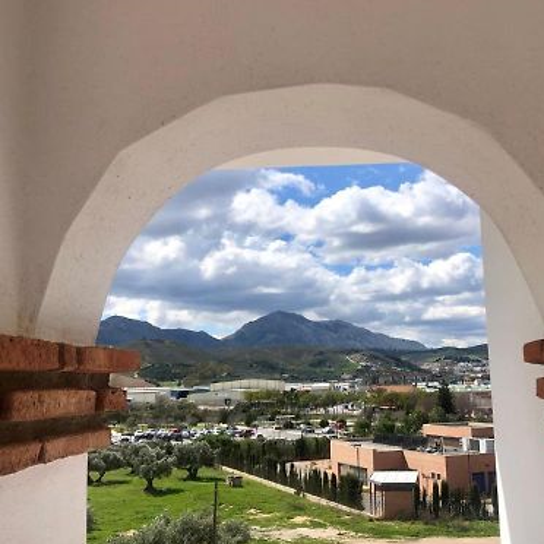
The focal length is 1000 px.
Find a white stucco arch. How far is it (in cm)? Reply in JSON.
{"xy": [287, 145], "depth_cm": 270.1}
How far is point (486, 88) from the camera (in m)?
2.56
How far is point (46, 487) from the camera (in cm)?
257.3
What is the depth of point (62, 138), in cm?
255.8
